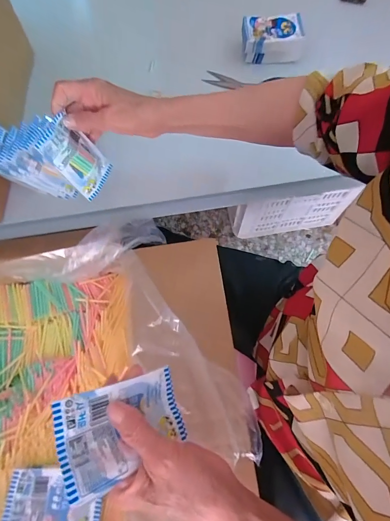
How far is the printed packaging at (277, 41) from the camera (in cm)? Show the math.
Edges: (241, 37), (305, 37)
Actual size ≈ 12.0 cm
Size in pixels = 305 − 241 = 64 px
Focal length ≈ 300 px
Distance = focal length × actual size ÷ size in pixels = 300 × 12.0 ÷ 64 = 56.2 cm
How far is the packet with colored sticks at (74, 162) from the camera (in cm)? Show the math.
Edges: (41, 120), (103, 184)
Actual size ≈ 11.5 cm
Size in pixels = √((103 − 41)² + (184 − 120)²) = 89 px
Distance = focal length × actual size ÷ size in pixels = 300 × 11.5 ÷ 89 = 38.8 cm
